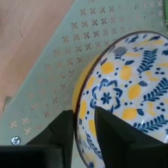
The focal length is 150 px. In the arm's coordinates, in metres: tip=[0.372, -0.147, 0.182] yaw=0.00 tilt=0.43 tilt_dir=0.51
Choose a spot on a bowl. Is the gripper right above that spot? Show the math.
Bowl: pixel (132, 93)
Where the gripper would land: (58, 96)
Error right in the image ≈ 0.064 m
Error up in the image ≈ 0.005 m
Image right, in the arm's axes = (cos(yaw), sin(yaw)) = (cos(0.00), sin(0.00)) = (1.000, 0.000)
Image up, in the arm's axes = (-sin(yaw), cos(yaw)) = (0.000, 1.000)
Move = error right × image right + error up × image up = 0.064 × (1.000, 0.000) + 0.005 × (0.000, 1.000) = (0.064, 0.005) m
Goal = tip + move = (0.372, -0.147) + (0.064, 0.005) = (0.436, -0.142) m
Length of the move = √(0.064² + 0.005²) = 0.064 m
Lined up (within 0.02 m)? 0.064 ≥ 0.02, so no
